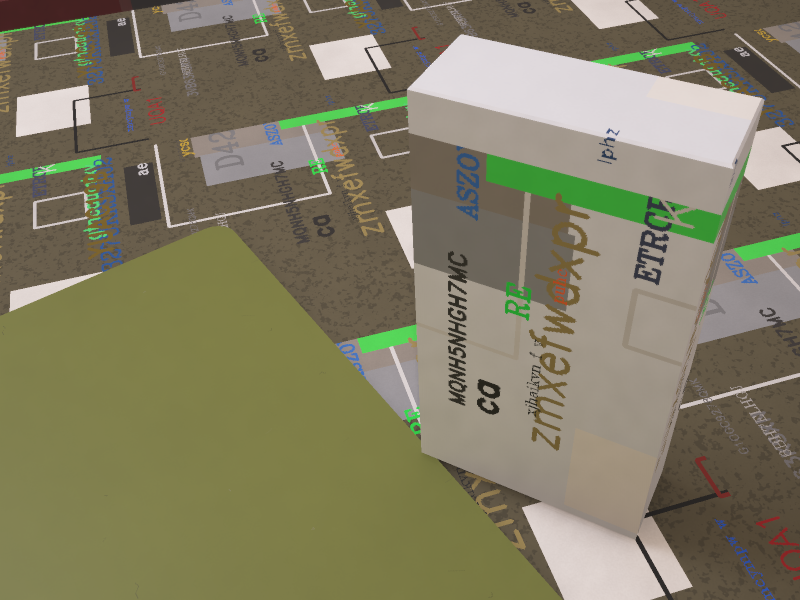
### Say whether the spot at (291, 7) sits closer to the lens than the box at pixel (565, 265) does. Answer yes or no.
no

### the depth at the spot at (261, 178)? A rough figure will do.
The camera is 21 inches from the spot at (261, 178).

### From this vantage point, how far off is the spot at (400, 510)? A rough figure will do.
It's 14 inches away.

### What is the distance between the camera and the spot at (674, 387)? A rough figure will do.
Somewhere near 11 inches.

